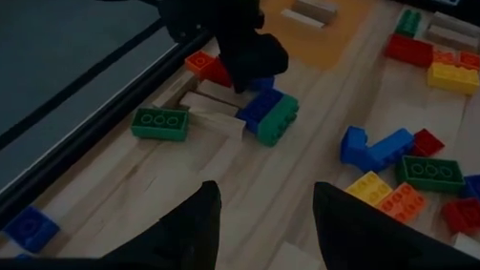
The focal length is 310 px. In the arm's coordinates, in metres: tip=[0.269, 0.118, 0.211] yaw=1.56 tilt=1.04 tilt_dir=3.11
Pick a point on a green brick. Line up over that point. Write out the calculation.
Green brick: at (158, 123)
Spot straight below the gripper: below the picture
Gap right in the picture ~ -0.108 m
Gap up in the picture ~ 0.210 m
Picture right, in the arm's axes = (cos(yaw), sin(yaw)) = (cos(1.56), sin(1.56)) = (0.011, 1.000)
Picture up, in the arm's axes = (-sin(yaw), cos(yaw)) = (-1.000, 0.011)
Move = gap right * picture right + gap up * picture up = -0.108 * (0.011, 1.000) + 0.210 * (-1.000, 0.011) = (-0.211, -0.106) m
New position = tip + move = (0.269, 0.118) + (-0.211, -0.106) = (0.058, 0.012) m
Distance to move = sqrt((-0.211)**2 + (-0.106)**2) = 0.236 m
Lined up already (within 0.02 m)? 0.236 >= 0.02, so no
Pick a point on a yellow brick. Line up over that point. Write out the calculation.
Yellow brick: at (368, 189)
Spot straight below the gripper: below the picture
Gap right in the picture ~ 0.132 m
Gap up in the picture ~ 0.120 m
Picture right, in the arm's axes = (cos(yaw), sin(yaw)) = (cos(1.56), sin(1.56)) = (0.011, 1.000)
Picture up, in the arm's axes = (-sin(yaw), cos(yaw)) = (-1.000, 0.011)
Move = gap right * picture right + gap up * picture up = 0.132 * (0.011, 1.000) + 0.120 * (-1.000, 0.011) = (-0.119, 0.133) m
New position = tip + move = (0.269, 0.118) + (-0.119, 0.133) = (0.150, 0.251) m
Distance to move = sqrt((-0.119)**2 + 0.133**2) = 0.178 m
Lined up already (within 0.02 m)? 0.178 >= 0.02, so no
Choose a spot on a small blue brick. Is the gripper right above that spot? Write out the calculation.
Small blue brick: at (31, 229)
Spot straight below the gripper: below the picture
Gap right in the picture ~ -0.205 m
Gap up in the picture ~ 0.070 m
Picture right, in the arm's axes = (cos(yaw), sin(yaw)) = (cos(1.56), sin(1.56)) = (0.011, 1.000)
Picture up, in the arm's axes = (-sin(yaw), cos(yaw)) = (-1.000, 0.011)
Move = gap right * picture right + gap up * picture up = -0.205 * (0.011, 1.000) + 0.070 * (-1.000, 0.011) = (-0.072, -0.204) m
New position = tip + move = (0.269, 0.118) + (-0.072, -0.204) = (0.197, -0.086) m
Distance to move = sqrt((-0.072)**2 + (-0.204)**2) = 0.216 m
Lined up (within 0.02 m)? 0.216 >= 0.02, so no
